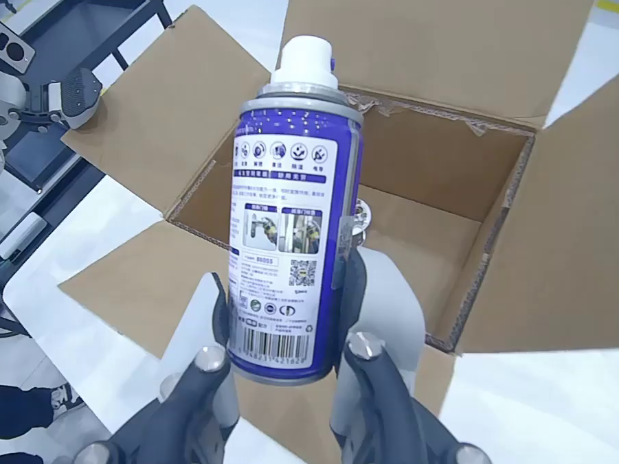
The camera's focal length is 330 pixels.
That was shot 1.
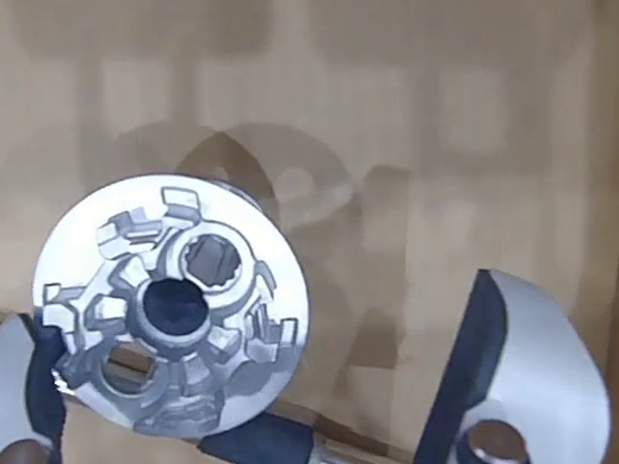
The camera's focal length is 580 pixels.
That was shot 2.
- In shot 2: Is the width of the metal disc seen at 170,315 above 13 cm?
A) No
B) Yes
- A) No
